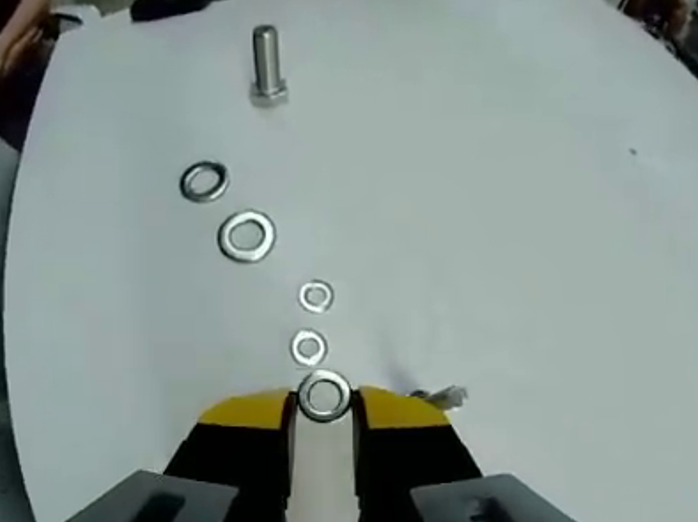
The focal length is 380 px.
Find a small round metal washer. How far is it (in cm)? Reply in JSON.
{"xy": [243, 253], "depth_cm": 22.9}
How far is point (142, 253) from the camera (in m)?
0.23
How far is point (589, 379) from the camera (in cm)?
17.9
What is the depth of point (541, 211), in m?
0.25
